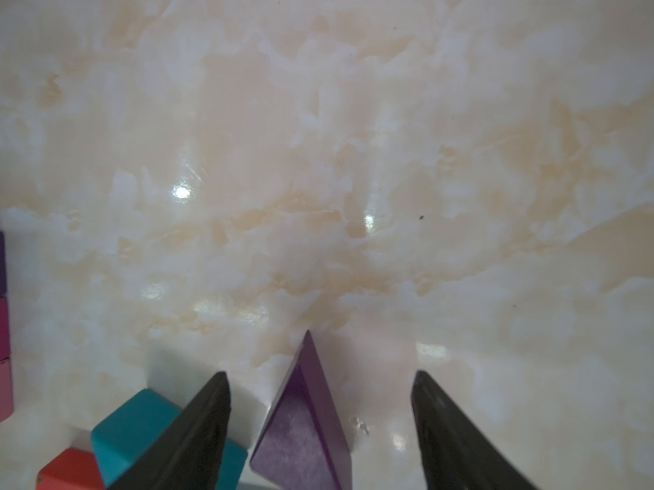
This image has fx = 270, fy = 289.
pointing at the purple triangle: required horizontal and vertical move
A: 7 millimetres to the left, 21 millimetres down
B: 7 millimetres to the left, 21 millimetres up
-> A
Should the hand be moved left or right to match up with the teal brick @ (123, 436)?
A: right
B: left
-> B
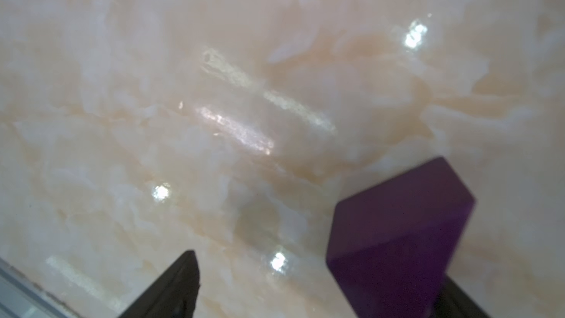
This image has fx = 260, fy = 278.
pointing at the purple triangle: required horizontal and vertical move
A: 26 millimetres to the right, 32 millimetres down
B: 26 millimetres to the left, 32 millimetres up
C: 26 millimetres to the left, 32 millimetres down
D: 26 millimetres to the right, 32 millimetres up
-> D
